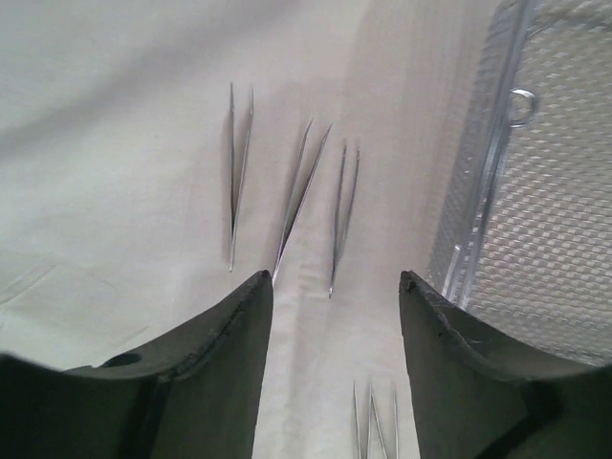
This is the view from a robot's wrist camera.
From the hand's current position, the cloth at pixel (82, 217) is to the left.
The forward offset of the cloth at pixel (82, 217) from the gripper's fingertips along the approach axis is 0.095 meters.
